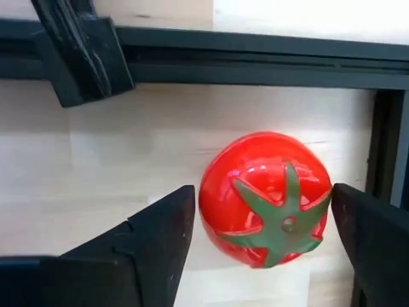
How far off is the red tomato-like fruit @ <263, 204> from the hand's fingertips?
0.010m
